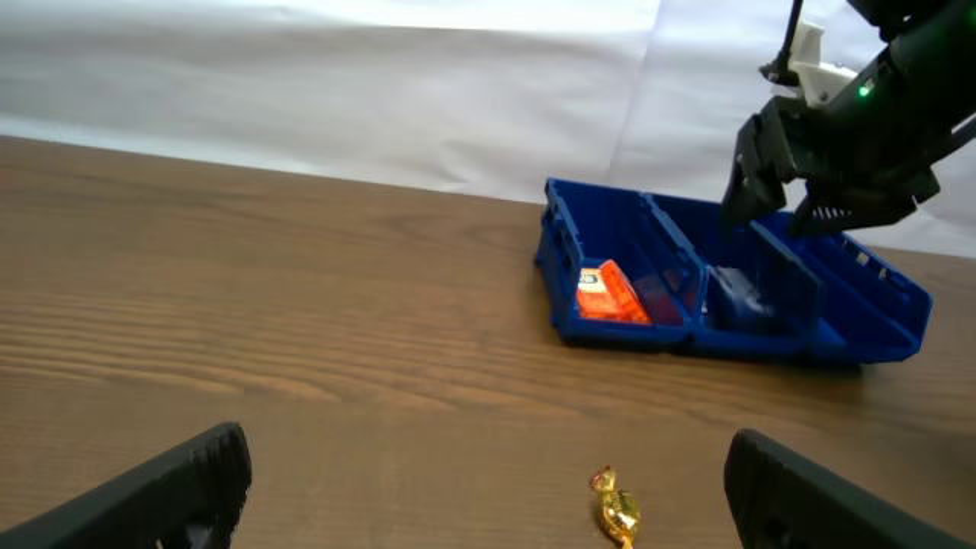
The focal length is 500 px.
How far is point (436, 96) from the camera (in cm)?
53.9
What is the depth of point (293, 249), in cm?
45.4
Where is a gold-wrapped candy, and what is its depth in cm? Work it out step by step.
Position in the image: (618, 513)
Opposite edges: (597, 518), (634, 499)
Size in pixels = √((634 - 597)² + (518 - 499)²) = 42 px
Real size ≈ 2.3 cm
Distance = focal length · real size / size in pixels = 500 · 2.3 / 42 = 27.4 cm
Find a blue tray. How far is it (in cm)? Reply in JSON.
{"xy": [848, 317], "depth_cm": 44.1}
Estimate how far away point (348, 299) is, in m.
0.404
